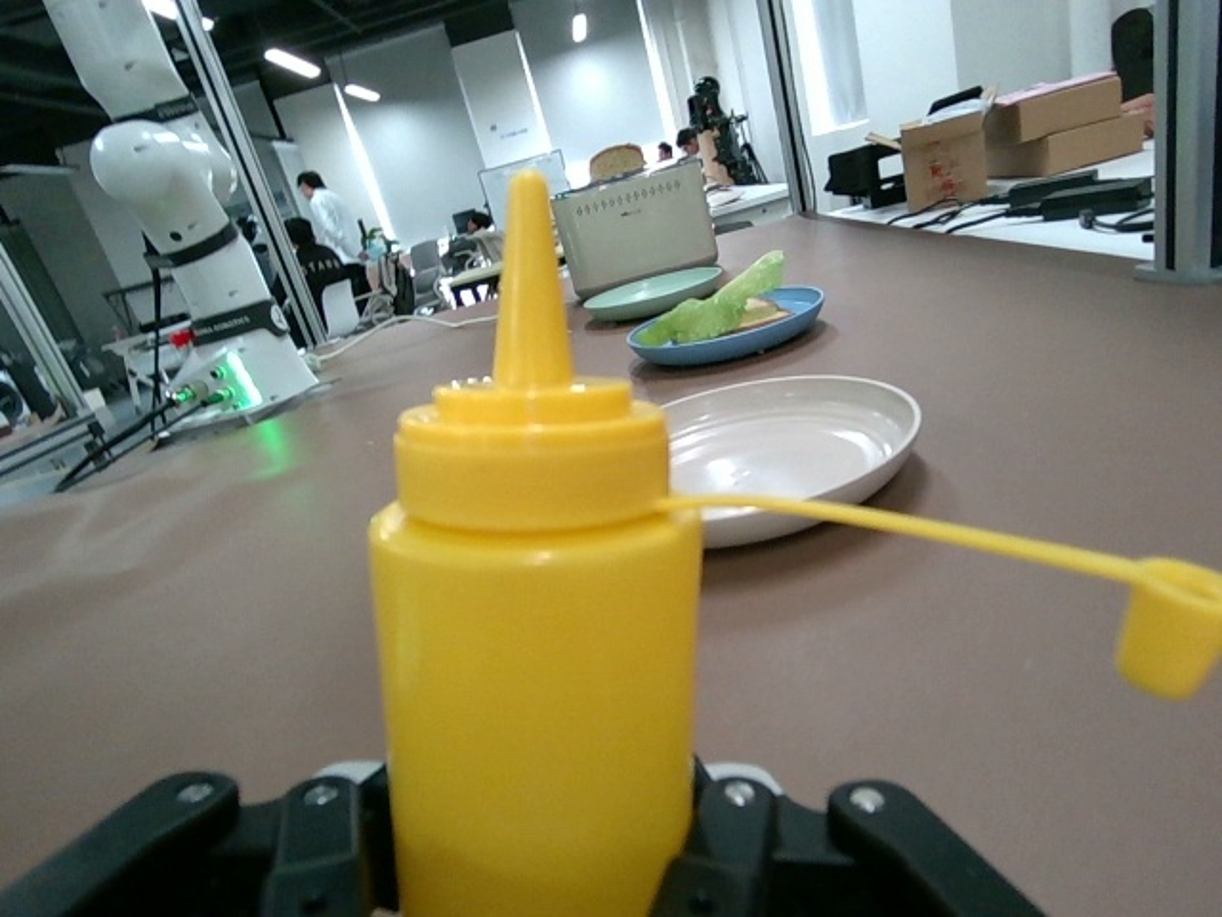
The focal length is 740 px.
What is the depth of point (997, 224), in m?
0.99
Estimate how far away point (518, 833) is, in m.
0.09
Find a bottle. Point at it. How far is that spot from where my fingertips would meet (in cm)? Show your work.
Where the fingertips would meet: at (567, 730), depth ≈ 16.4 cm
Bottle: at (537, 631), depth ≈ 8.9 cm
Forward = object depth - fingertip depth = 8.9 - 16.4 = -7.5 cm
Right of the fingertips ≈ 0.1 cm
Down from the fingertips ≈ -3.9 cm
Distance = √(forward² + right² + down²) = √((-7.5)² + 0.1² + (-3.9)²) = 8.5 cm
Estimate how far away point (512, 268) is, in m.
0.10
